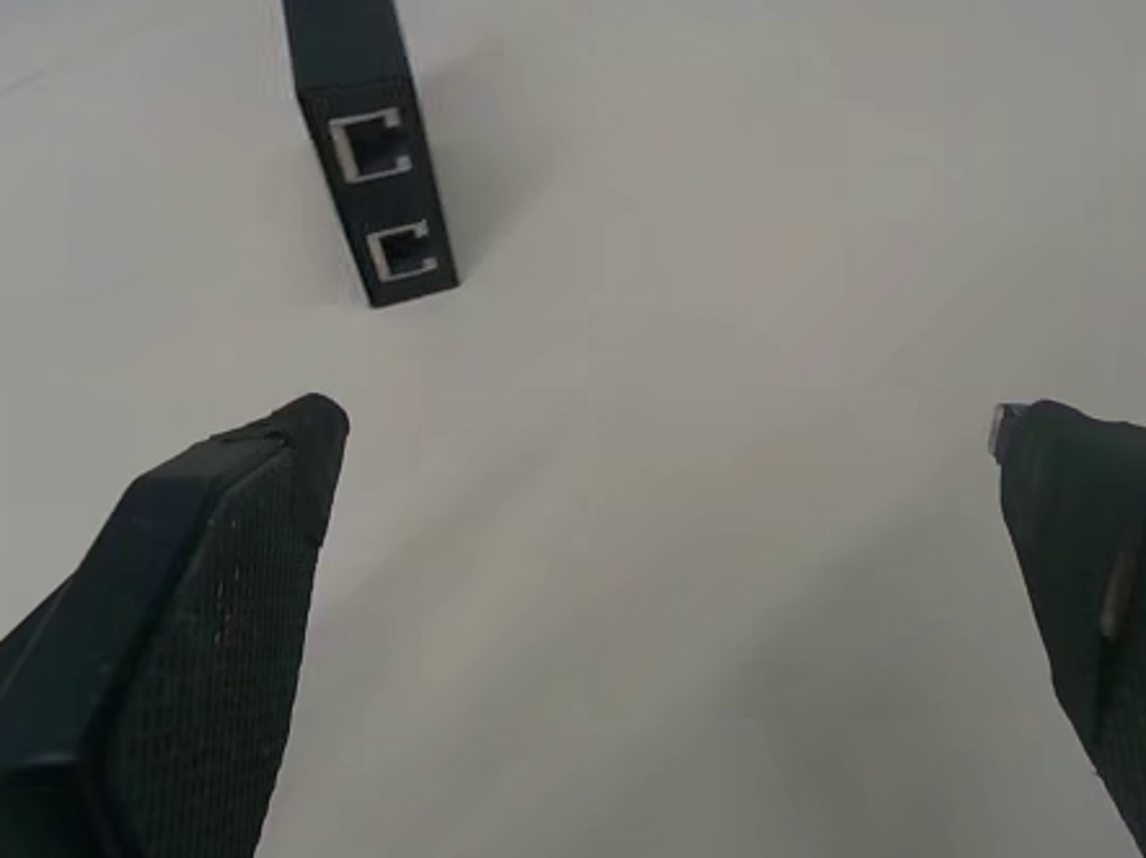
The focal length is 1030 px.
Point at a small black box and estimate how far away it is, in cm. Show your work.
Location: (355, 86)
Opposite edges: (310, 126), (415, 101)
Size in the image = sqrt((415 - 310)**2 + (126 - 101)**2) = 108 px
Actual size ~ 1.7 cm
Depth = focal length * actual size / size in the image = 1030 * 1.7 / 108 = 16.2 cm
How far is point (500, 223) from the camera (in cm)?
20.2
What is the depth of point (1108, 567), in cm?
7.8
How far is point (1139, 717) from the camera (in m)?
0.074
